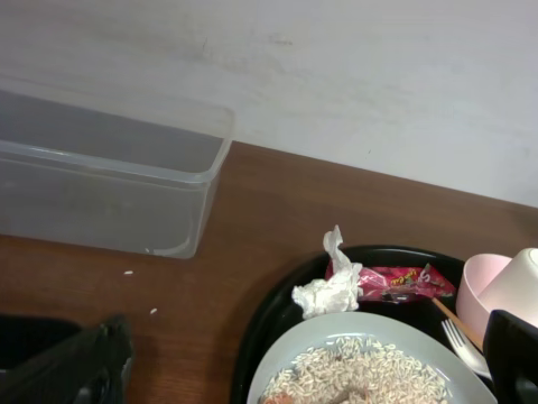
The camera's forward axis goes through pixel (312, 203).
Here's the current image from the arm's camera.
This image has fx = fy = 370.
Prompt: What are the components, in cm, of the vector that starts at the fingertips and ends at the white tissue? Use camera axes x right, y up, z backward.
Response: [1.5, -5.1, -23.2]

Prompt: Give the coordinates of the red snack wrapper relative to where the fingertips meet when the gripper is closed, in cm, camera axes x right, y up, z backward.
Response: [7.5, -4.5, -26.5]

